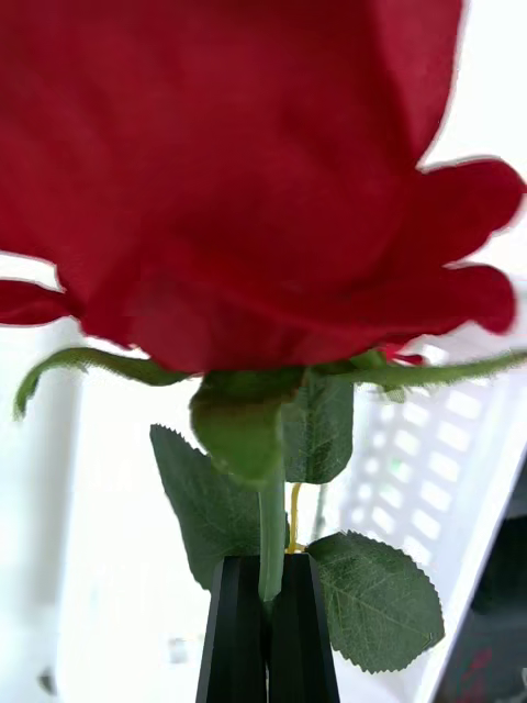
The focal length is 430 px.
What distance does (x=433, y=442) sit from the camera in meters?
0.34

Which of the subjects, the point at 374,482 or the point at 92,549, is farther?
the point at 374,482

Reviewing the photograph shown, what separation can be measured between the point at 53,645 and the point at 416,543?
29.7 cm

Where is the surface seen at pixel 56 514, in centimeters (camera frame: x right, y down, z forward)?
(-14.3, 11.4, 30.3)

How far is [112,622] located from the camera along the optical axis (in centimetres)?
33.8

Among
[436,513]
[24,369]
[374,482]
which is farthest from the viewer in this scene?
[374,482]

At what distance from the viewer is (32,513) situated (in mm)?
297

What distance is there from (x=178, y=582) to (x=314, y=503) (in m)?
0.13

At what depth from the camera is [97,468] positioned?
29.8 cm

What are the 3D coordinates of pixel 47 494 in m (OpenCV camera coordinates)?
(-0.146, 0.098, 0.297)

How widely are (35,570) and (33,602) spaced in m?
0.03

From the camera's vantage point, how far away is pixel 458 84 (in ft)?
1.04

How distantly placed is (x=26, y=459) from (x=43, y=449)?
1.2 centimetres

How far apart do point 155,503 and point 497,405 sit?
0.25 metres

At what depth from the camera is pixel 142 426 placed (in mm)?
304

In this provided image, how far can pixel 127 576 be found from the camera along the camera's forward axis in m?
0.33

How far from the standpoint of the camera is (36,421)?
0.921 ft

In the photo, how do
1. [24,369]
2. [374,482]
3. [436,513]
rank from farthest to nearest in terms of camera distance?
[374,482], [436,513], [24,369]

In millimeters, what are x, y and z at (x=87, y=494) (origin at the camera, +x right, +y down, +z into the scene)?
(-107, 89, 269)

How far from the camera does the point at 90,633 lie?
0.33m

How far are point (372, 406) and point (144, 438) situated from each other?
0.631 ft

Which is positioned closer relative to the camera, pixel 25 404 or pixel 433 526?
pixel 25 404
